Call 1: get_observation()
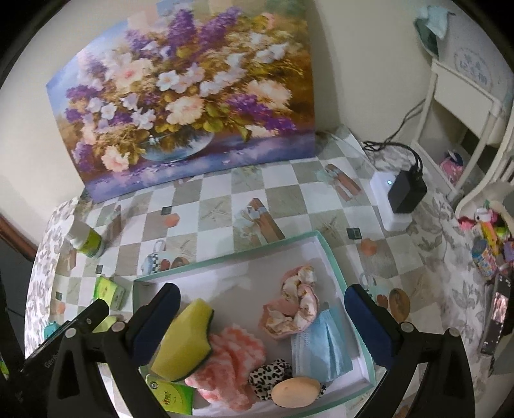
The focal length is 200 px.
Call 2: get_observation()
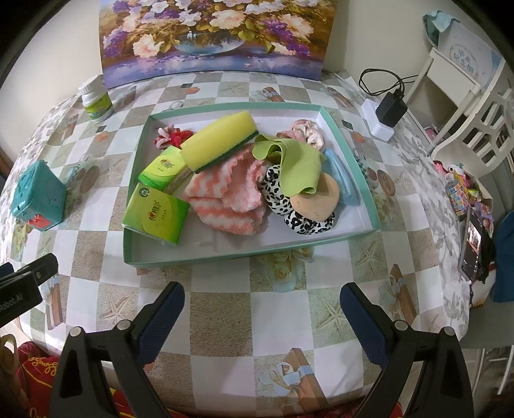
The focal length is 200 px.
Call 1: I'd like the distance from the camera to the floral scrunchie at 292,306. The depth is 8.7 inches.
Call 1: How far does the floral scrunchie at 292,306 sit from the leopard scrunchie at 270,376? About 3.5 inches apart.
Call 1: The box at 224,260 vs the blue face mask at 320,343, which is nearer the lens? I'd say the blue face mask.
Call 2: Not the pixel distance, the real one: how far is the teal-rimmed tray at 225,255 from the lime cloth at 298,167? It's about 4.2 inches.
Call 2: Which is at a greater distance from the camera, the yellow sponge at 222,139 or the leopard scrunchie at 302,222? I'd go with the leopard scrunchie.
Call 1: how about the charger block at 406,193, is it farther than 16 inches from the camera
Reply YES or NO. NO.
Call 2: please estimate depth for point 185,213 That's 7.8 inches.
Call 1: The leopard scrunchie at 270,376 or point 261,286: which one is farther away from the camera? That would be point 261,286.
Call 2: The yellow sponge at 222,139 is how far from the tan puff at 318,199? It's about 4.2 inches.
